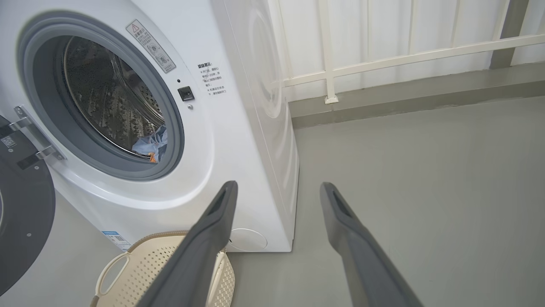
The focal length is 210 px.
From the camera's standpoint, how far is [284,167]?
554 millimetres

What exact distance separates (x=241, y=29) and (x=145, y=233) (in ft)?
1.86

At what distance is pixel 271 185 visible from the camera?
41.1 cm

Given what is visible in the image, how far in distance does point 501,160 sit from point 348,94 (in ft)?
2.29

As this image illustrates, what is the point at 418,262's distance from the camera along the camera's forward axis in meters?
0.43

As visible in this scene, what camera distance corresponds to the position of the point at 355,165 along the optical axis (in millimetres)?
767

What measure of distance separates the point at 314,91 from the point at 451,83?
2.153 ft

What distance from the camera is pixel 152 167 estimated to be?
0.46 meters

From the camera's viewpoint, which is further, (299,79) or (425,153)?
(299,79)

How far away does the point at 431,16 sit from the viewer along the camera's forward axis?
2.882ft

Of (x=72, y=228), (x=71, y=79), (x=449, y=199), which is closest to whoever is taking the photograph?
(x=71, y=79)

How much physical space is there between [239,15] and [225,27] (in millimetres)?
67

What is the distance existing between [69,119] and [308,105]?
949 millimetres

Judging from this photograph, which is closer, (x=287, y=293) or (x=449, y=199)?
(x=287, y=293)

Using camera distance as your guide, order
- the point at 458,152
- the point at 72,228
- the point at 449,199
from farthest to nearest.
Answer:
the point at 72,228 → the point at 458,152 → the point at 449,199

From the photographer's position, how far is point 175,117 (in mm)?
367

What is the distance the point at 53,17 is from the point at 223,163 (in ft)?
1.13

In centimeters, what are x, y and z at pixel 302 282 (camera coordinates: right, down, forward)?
(6.7, 29.1, 46.4)

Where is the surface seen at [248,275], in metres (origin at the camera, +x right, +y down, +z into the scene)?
(-0.058, 0.303, 0.509)

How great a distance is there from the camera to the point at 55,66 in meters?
0.38

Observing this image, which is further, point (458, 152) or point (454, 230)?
point (458, 152)

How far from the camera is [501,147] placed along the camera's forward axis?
652 mm

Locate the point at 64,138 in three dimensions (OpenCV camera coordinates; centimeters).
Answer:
(-45.2, -3.0, 43.3)
